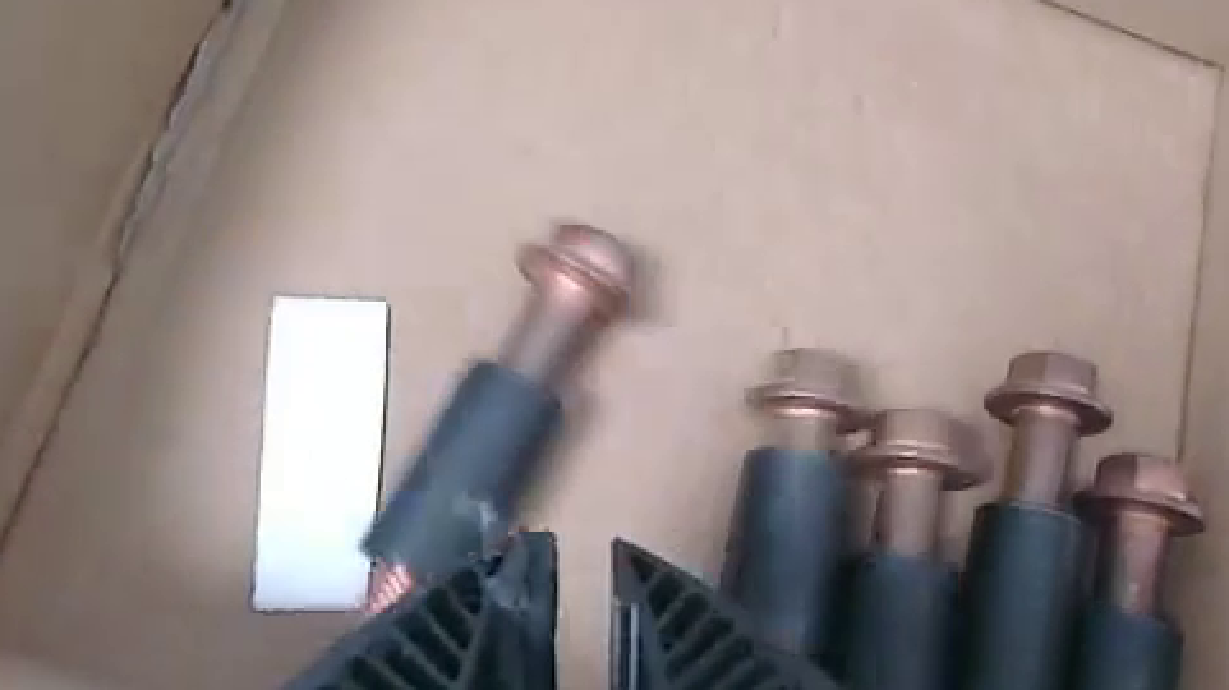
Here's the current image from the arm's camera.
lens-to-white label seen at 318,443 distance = 18.4 centimeters.
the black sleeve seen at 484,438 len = 3.4 centimeters.
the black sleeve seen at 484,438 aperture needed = 1.7 centimeters.
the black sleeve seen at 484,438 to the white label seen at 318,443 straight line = 2.8 centimeters.
